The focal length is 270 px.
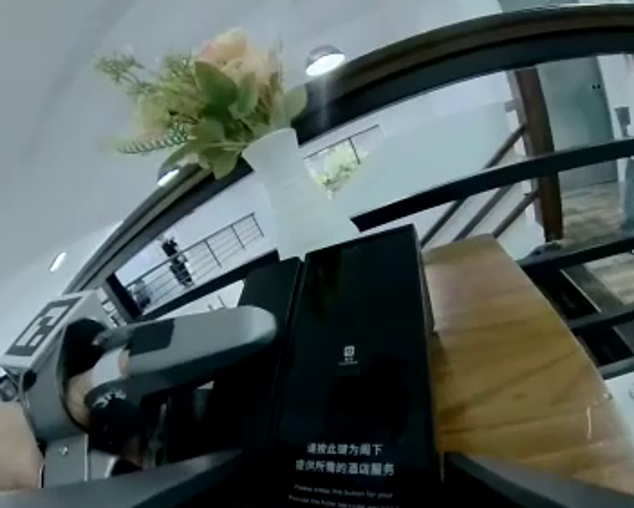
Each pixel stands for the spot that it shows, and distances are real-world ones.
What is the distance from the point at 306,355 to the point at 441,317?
16.7 cm

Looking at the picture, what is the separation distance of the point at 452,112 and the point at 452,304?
6.847 feet

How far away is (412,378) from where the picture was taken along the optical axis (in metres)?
0.095

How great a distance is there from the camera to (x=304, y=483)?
8.6cm

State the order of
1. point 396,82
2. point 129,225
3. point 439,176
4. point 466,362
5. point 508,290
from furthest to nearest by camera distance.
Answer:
1. point 439,176
2. point 129,225
3. point 396,82
4. point 508,290
5. point 466,362

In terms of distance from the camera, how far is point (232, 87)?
24.2 cm

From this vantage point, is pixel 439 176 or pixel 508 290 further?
pixel 439 176

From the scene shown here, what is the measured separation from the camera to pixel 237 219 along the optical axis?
638.3 cm

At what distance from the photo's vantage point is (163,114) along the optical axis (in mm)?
239

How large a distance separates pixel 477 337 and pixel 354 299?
0.438ft

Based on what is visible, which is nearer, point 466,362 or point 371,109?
point 466,362

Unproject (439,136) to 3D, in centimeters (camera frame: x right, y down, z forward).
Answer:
(85.2, -88.5, 186.2)

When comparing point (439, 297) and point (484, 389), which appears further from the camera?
point (439, 297)

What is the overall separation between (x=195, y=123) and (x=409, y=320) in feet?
0.849

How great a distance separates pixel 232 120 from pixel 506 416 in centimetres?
32.9

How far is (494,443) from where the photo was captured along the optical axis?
0.105 meters

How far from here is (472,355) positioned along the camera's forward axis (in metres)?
0.175

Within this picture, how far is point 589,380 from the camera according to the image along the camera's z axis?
0.102m

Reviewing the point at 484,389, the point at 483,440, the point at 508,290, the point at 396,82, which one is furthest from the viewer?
the point at 396,82

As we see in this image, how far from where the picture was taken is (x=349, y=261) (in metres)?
0.147

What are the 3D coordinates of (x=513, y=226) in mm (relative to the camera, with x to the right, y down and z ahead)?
(1480, -277, 1809)

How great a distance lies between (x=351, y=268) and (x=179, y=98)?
0.226 metres

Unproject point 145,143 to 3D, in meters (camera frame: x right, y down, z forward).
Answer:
(-0.172, -0.117, 0.261)
